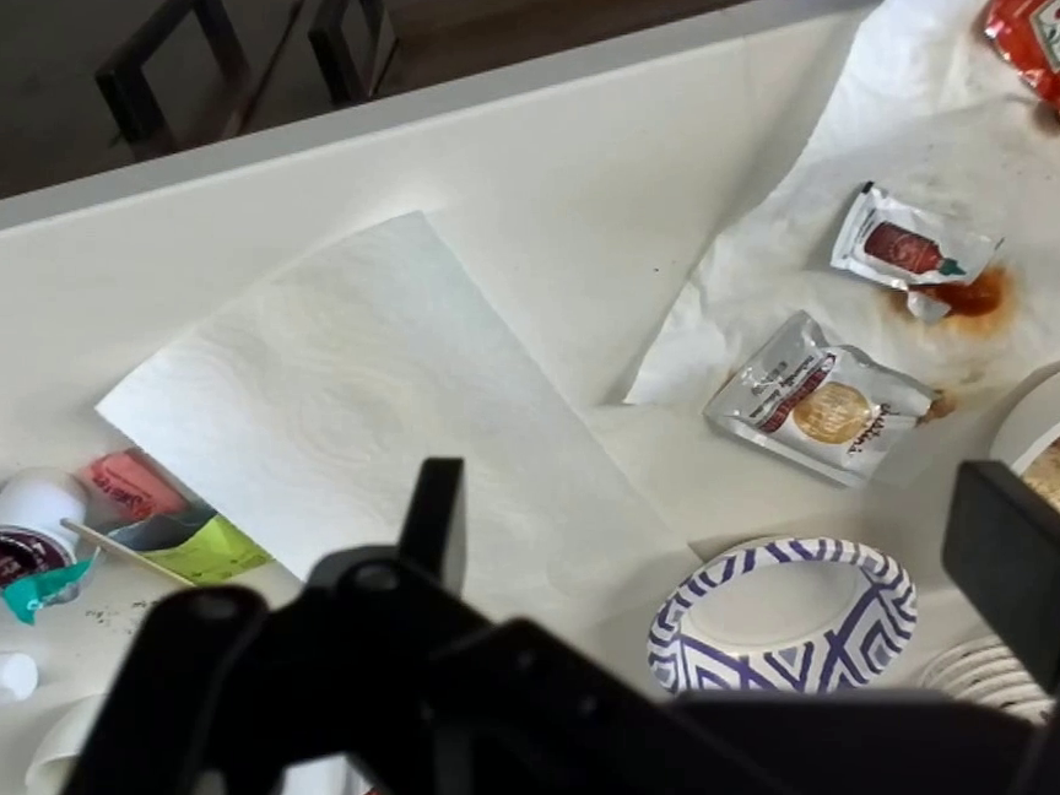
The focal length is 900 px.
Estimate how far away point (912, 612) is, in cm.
49.5
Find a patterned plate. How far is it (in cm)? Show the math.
Location: (829, 660)
Opposite edges: (655, 615), (915, 615)
Span in the image = 915 - 655 = 260 px
Physical span ~ 14.7 cm
Distance = focal length * physical span / span in the image = 900 * 14.7 / 260 = 50.9 cm
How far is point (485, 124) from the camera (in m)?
0.343
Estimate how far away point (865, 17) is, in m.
0.335
